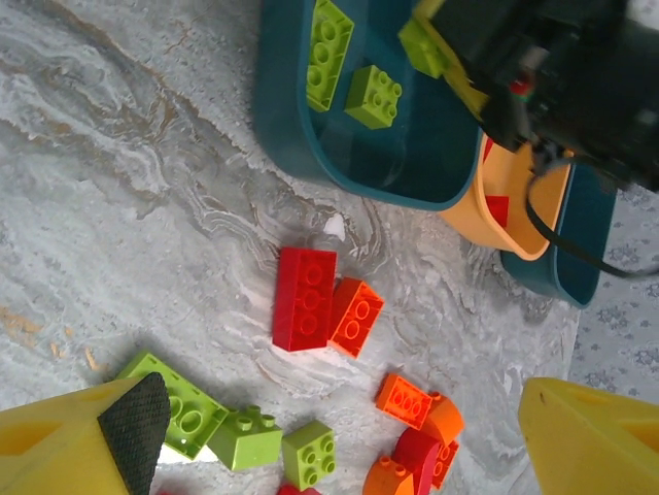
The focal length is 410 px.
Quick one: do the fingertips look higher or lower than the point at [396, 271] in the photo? lower
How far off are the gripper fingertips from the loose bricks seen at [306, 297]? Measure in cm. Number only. 16.8
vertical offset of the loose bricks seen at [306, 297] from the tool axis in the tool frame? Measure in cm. 6.9 down
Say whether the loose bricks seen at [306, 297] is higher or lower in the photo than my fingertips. higher
